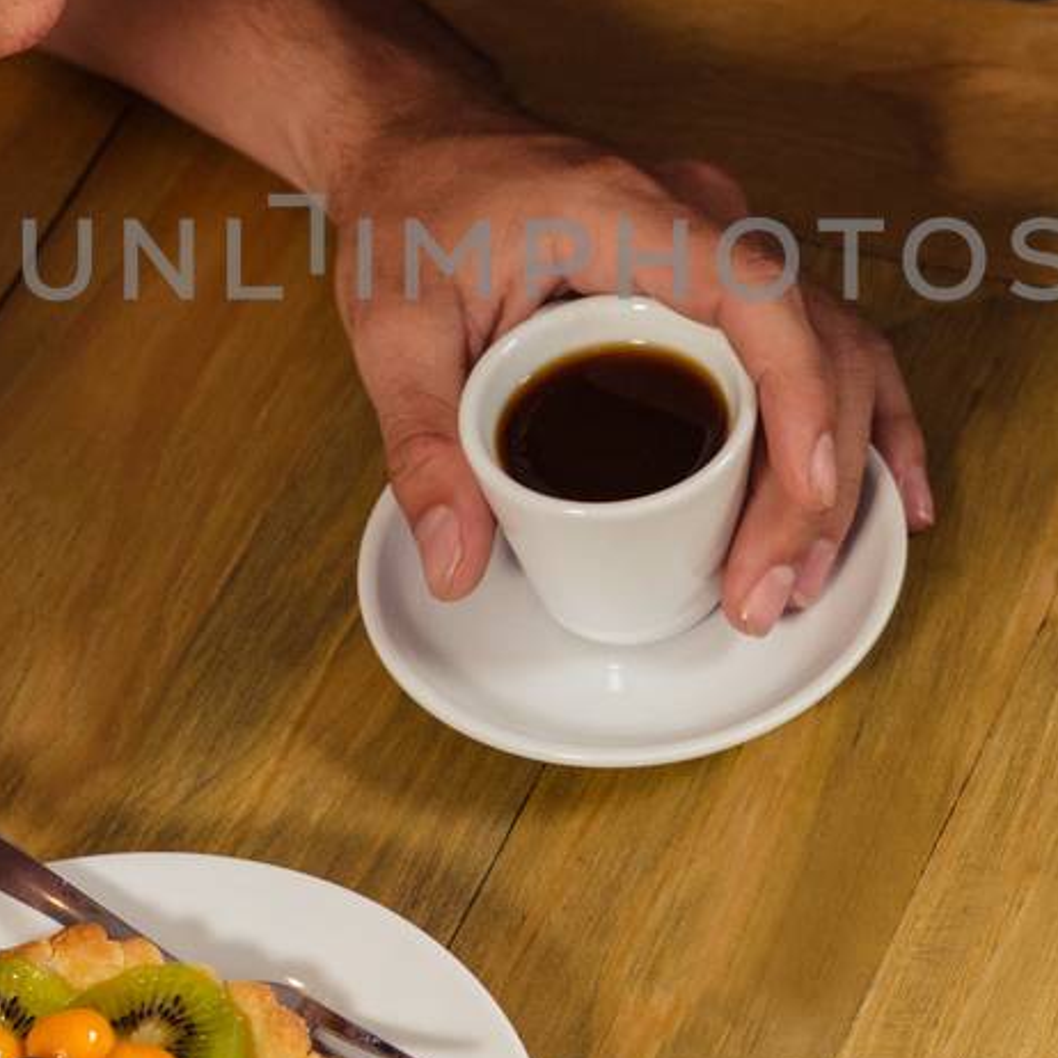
* **estimated width of the white coffee cup at [617, 534] (centimeters):** 5.6
* **the metal fork z distance from camera (centimeters):** 116.8
* **lens-to-white coffee cup at [617, 534] distance (centimeters):** 117.9
